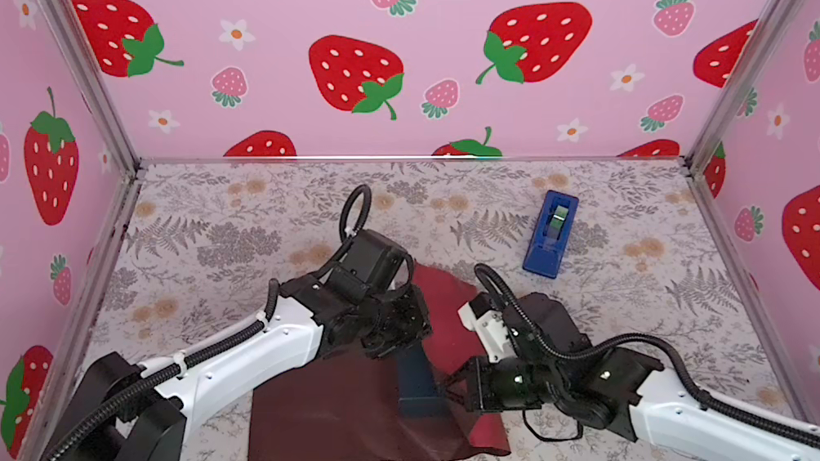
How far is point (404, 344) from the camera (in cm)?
77.7
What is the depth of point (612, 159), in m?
1.252
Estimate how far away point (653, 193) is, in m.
1.191
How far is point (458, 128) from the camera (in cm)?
122.1
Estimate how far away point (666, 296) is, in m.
1.037
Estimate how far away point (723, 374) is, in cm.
94.2
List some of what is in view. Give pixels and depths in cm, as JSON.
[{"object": "blue tape dispenser", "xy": [546, 247], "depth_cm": 102.0}]
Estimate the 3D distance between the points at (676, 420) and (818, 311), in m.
0.567
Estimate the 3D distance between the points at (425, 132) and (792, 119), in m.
0.642
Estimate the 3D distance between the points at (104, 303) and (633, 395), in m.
0.856
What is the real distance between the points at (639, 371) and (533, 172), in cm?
68.5
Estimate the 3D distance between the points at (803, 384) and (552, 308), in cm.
63.7
